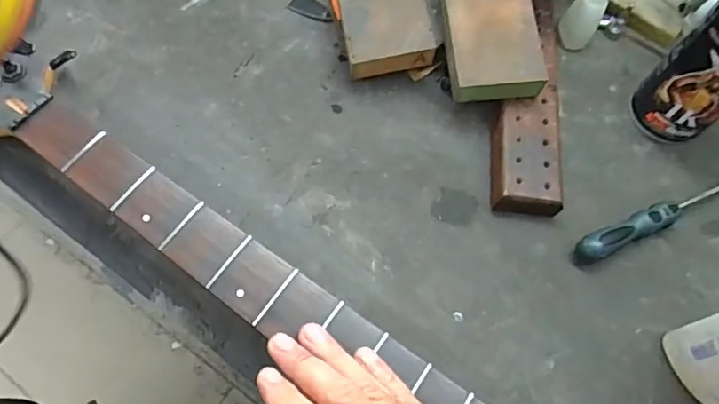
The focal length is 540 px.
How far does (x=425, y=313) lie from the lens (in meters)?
0.40

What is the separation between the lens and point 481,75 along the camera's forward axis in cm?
44.8

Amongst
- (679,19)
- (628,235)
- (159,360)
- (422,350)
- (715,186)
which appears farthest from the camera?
(159,360)

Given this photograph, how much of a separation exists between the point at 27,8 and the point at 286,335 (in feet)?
0.72

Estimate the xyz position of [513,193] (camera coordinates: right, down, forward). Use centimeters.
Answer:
(11.7, -0.6, 42.7)

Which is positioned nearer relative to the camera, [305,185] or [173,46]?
[305,185]

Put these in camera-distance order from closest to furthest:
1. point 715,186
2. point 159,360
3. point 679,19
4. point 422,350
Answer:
point 422,350 → point 715,186 → point 679,19 → point 159,360

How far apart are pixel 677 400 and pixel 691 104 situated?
228 mm

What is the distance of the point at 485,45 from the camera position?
0.46m

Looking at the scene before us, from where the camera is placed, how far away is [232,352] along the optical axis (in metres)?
0.37

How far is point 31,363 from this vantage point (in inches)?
38.35

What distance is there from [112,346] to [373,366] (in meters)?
0.90

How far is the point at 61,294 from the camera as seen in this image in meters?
1.00

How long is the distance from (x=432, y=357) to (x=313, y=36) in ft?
0.98

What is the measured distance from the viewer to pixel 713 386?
374 mm

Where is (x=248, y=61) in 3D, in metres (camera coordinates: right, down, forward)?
(-0.099, -0.124, 0.477)

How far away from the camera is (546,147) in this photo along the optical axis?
0.45 m

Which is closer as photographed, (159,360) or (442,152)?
(442,152)

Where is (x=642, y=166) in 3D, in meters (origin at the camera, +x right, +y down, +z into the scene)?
(0.239, -0.030, 0.484)

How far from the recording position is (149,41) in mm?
476

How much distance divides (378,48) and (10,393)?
0.97 m

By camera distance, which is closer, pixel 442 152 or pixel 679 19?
pixel 442 152

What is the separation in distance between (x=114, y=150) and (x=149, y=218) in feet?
0.20
